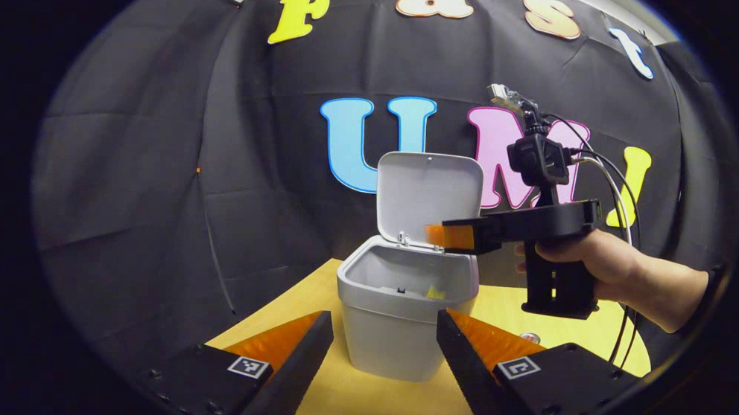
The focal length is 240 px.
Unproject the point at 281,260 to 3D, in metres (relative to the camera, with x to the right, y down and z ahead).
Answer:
(-0.382, 0.259, 0.953)

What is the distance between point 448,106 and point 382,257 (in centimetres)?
45.9

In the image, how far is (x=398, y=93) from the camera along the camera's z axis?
571 millimetres

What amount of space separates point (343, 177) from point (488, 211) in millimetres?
443

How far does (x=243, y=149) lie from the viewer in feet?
2.442

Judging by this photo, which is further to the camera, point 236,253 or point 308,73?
point 236,253

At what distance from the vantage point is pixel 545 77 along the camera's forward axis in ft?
1.352

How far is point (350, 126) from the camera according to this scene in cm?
63.8

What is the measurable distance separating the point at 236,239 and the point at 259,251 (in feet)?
0.394

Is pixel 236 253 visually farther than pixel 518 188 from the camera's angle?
Yes

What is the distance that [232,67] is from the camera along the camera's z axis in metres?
0.619

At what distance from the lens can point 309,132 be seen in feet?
2.265

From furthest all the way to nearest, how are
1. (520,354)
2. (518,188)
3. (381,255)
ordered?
1. (518,188)
2. (381,255)
3. (520,354)

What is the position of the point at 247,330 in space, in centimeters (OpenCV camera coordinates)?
(-31.8, 35.7, 47.5)

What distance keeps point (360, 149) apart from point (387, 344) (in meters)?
0.553

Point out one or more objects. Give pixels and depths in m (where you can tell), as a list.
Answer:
- table (372, 413)
- garbage bin (394, 316): 0.293 m

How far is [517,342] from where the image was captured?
0.268 feet

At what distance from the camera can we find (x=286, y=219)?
2.820 ft
